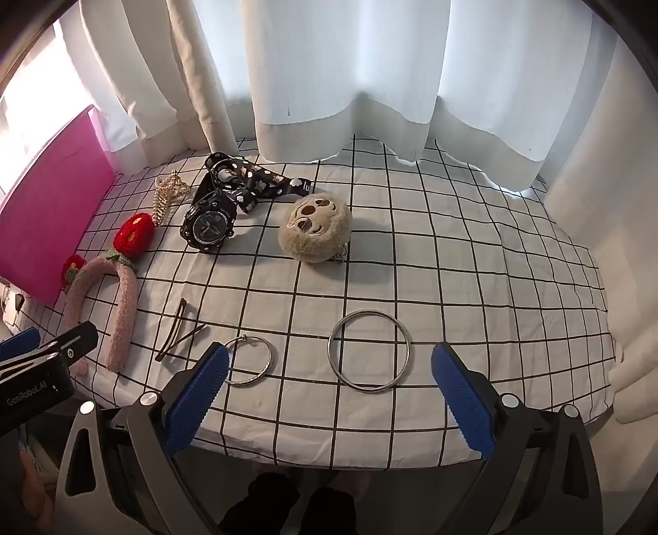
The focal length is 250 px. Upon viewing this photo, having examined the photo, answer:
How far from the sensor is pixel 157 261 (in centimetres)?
25.3

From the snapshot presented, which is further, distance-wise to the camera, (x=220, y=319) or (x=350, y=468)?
(x=220, y=319)

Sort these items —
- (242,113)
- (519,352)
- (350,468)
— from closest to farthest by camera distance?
1. (350,468)
2. (519,352)
3. (242,113)

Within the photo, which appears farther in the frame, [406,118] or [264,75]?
[406,118]

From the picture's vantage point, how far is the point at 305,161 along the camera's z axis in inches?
12.66

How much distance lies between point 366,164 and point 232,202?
0.191 meters

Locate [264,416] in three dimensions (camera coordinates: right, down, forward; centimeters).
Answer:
(-5.5, 11.2, 18.3)

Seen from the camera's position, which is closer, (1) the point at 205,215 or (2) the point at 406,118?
(1) the point at 205,215

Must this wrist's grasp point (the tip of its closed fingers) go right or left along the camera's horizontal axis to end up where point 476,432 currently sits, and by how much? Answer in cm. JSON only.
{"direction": "right", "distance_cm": 4.7}

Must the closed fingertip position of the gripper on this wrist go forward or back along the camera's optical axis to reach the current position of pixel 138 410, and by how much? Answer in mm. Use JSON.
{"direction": "back", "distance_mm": 73}

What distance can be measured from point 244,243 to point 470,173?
34.1 centimetres

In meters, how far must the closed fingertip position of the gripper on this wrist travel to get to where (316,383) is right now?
0.084

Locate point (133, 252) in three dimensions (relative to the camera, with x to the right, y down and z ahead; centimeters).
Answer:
(-23.7, -3.4, 23.6)

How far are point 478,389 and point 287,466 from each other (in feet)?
0.596

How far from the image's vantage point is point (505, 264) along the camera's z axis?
24.5cm

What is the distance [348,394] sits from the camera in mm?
192

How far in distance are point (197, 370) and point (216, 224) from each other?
0.198m

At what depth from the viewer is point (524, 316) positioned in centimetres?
21.7

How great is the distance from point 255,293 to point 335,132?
0.234 metres

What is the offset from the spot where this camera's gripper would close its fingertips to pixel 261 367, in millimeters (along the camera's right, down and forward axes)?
(-60, 38, 74)

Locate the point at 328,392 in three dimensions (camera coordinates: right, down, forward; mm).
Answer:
(-2, 91, 193)

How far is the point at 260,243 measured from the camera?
26.1 cm

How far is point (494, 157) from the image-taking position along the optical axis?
0.286m

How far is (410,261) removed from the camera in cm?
24.8

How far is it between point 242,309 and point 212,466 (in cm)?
93.1

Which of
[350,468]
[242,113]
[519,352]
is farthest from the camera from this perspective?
[242,113]

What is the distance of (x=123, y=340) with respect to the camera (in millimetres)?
194
